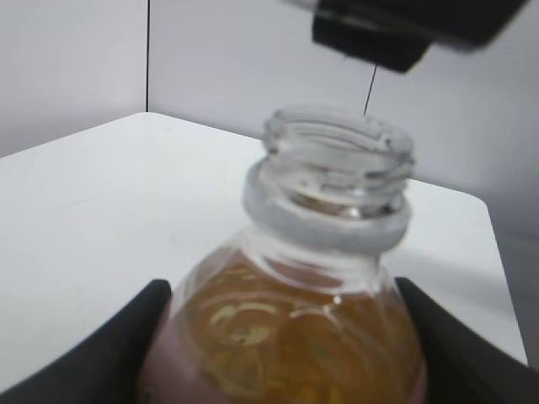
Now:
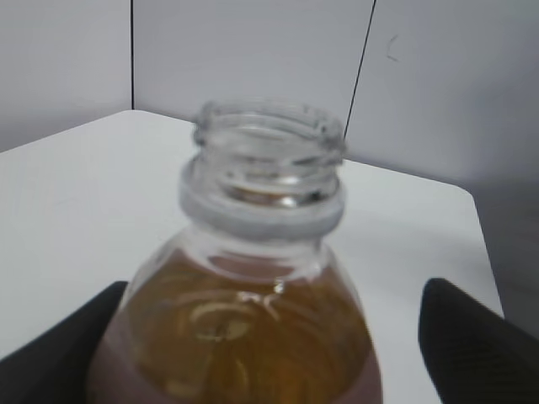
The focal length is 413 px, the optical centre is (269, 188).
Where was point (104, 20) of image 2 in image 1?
[121, 24]
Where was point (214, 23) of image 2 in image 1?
[229, 28]
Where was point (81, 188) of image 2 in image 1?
[96, 190]
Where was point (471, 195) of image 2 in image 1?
[484, 204]
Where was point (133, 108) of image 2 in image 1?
[147, 110]
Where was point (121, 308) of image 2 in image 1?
on the gripper
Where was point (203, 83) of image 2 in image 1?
[217, 87]
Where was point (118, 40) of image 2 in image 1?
[134, 44]
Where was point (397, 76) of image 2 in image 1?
[412, 83]
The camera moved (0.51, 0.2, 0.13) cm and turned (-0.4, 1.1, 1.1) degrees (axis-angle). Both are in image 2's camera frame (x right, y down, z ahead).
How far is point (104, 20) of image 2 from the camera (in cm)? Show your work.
Same point in image 1: (121, 24)
Lens distortion: small
With the camera's turn undone = (121, 24) rotated by (0.4, -1.1, -1.1) degrees = (108, 22)
Shift in x = 108 − 104 = 4 px, too small to triangulate
Depth ≈ 60.5 cm
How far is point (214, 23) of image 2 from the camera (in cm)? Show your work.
Same point in image 1: (229, 28)
Lens distortion: small
With the camera's turn undone = (229, 28) rotated by (0.4, -1.1, -1.1) degrees = (218, 25)
Shift in x = 218 − 214 = 4 px, too small to triangulate
Depth ≈ 59.3 cm
